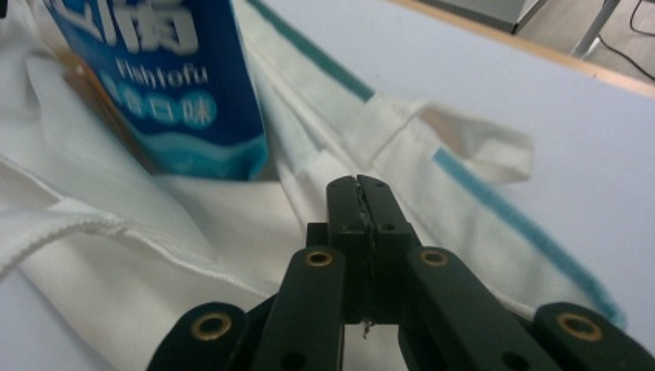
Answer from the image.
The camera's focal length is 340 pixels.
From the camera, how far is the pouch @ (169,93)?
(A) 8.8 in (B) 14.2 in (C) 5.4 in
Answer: (C)
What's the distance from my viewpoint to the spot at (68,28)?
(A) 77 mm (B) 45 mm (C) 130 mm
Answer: (C)
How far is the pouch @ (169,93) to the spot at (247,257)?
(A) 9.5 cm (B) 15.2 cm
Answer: (A)
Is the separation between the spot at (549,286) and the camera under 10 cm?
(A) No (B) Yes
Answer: (A)
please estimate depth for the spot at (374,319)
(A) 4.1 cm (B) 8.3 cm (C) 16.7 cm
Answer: (B)
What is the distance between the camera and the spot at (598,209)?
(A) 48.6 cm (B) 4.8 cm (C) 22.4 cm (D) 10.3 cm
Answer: (C)
